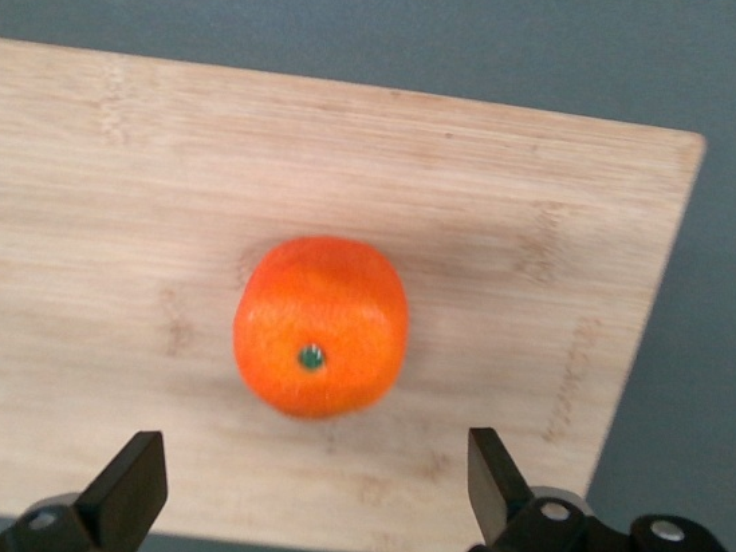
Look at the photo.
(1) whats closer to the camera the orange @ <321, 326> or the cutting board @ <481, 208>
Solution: the orange
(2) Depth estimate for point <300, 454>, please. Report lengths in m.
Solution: 0.262 m
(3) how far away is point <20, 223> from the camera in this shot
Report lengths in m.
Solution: 0.218 m
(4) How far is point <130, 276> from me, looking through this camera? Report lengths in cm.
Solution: 22.7 cm
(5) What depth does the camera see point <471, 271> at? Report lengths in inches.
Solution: 9.0 in
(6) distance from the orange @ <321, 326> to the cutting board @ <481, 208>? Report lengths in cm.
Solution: 9.0 cm
